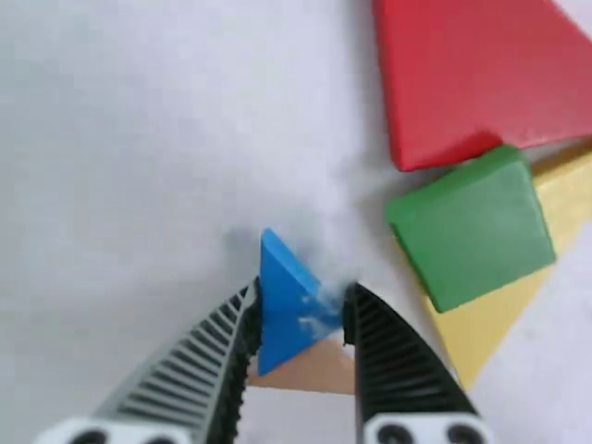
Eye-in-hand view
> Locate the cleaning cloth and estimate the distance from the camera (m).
Not in the image.
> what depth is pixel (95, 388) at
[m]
Approx. 0.154 metres.
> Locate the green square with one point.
(472, 227)
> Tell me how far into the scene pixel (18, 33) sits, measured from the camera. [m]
Approx. 0.096 metres.
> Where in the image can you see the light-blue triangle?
(282, 310)
